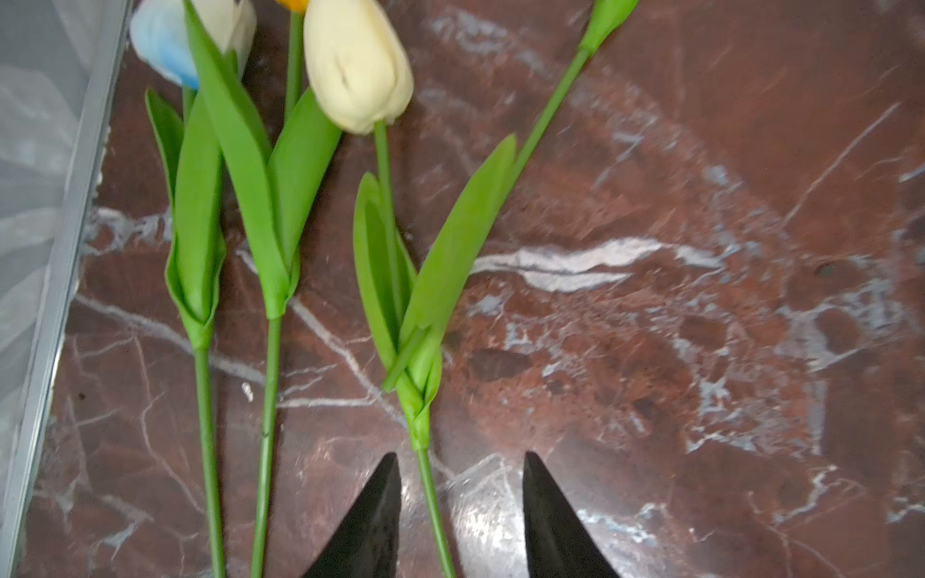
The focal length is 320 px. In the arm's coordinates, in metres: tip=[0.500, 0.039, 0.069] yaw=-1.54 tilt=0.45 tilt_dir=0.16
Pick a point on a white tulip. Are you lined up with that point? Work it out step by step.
White tulip: at (358, 65)
Spot straight below the gripper: (465, 402)
Offset right in the image: about -0.036 m
Offset up in the image: about 0.124 m
Image right, in the arm's axes = (cos(yaw), sin(yaw)) = (cos(-1.54), sin(-1.54)) = (0.031, -1.000)
Image up, in the arm's axes = (-sin(yaw), cos(yaw)) = (1.000, 0.031)
Move = offset right * image right + offset up * image up = -0.036 * (0.031, -1.000) + 0.124 * (1.000, 0.031) = (0.123, 0.040) m
Target = tip + move = (0.500, 0.039) + (0.123, 0.040) = (0.623, 0.079) m
Distance to move = sqrt(0.123^2 + 0.040^2) = 0.129 m
Lined up (within 0.02 m)? 0.129 >= 0.02, so no
